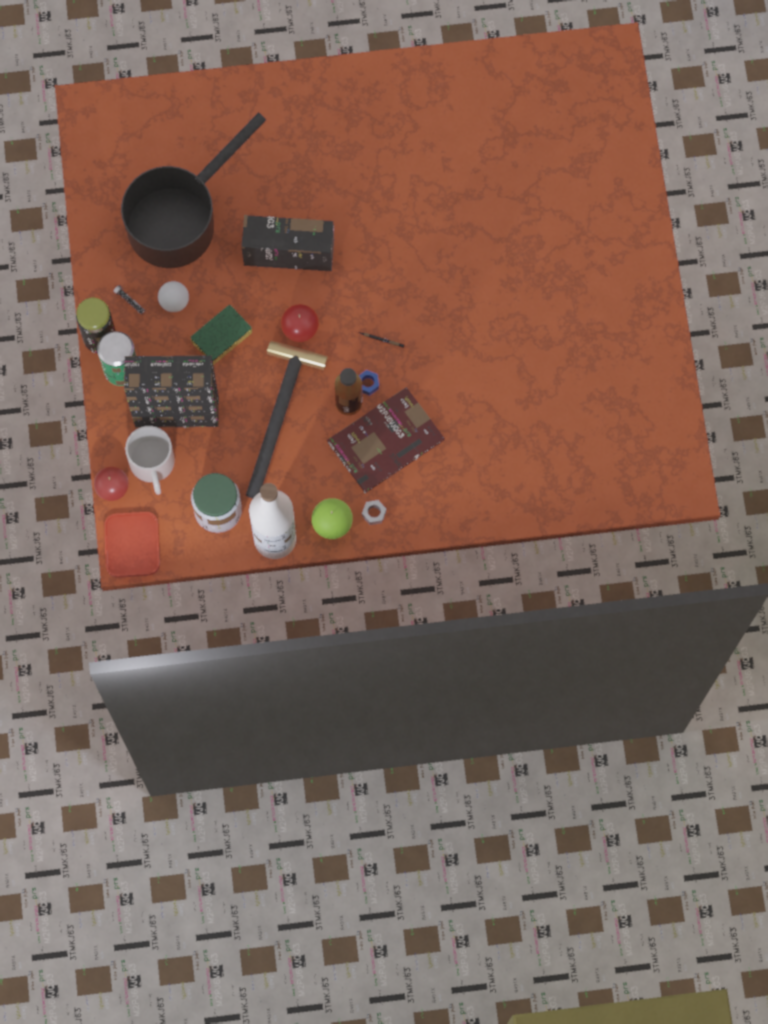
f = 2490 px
pixel x=119, y=763 vs the sponge near x=221, y=334, which is further away
pixel x=119, y=763

i need the depth for the ball near x=173, y=296
Report lengths in feet. Just the number.
15.1

Tell me the distance between the can near x=115, y=355 and pixel x=298, y=45. Report lengths in feet. Just the number.
5.2

Judging by depth only, is pixel x=298, y=45 nearer to the viewer than the bottle near x=272, y=522? (yes/no)
no

How far does the bottle near x=272, y=522 sit from the ball near x=173, y=296? Report lengths in feet. Just the number.
1.8

If I'm looking through this camera, how far away is the can near x=115, y=355? Report lengths in feet. Just the number.
14.8

